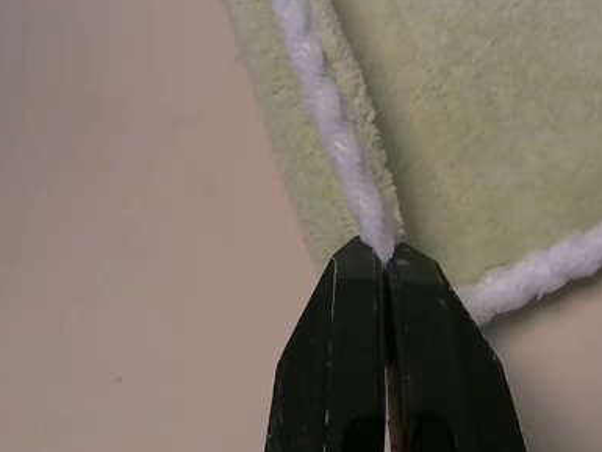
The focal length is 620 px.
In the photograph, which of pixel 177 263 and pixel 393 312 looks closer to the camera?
pixel 393 312

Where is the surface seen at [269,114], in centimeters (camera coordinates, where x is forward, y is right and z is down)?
(16.9, -0.8, -3.0)

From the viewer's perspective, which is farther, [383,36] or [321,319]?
[383,36]

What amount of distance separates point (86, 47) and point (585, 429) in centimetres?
17.2

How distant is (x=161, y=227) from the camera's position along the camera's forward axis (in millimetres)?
167

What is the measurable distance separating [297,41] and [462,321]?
3.21 inches

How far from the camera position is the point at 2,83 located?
0.190 metres

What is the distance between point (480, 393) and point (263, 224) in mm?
90

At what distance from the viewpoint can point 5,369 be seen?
0.161m

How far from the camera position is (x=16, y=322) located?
164 mm

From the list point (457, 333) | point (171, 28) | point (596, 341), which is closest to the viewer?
point (457, 333)

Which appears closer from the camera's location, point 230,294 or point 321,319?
point 321,319

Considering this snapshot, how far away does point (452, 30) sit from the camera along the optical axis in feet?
0.502

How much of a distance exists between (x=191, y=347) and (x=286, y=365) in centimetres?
7.2

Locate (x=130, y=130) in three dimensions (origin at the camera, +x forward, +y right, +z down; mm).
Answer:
(178, -49, -27)

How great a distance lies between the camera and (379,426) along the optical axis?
0.261ft

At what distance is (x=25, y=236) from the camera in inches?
6.76

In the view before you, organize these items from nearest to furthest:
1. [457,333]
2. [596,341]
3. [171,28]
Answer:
[457,333]
[596,341]
[171,28]

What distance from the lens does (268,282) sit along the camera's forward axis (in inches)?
6.23

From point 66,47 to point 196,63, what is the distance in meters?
0.043

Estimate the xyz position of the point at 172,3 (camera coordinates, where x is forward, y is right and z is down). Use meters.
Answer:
(0.191, -0.040, -0.069)

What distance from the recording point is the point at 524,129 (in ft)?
0.469

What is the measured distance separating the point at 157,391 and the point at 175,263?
3.3 centimetres
